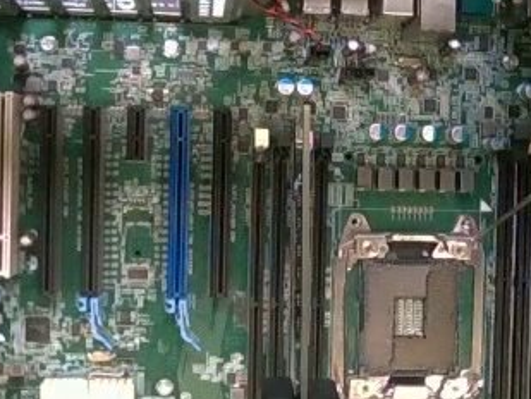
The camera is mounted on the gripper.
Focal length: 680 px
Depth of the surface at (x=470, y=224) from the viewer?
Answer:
approximately 34.3 cm
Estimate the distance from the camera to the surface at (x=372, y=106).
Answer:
approximately 33.8 cm
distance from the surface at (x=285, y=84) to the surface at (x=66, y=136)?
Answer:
approximately 10.9 cm
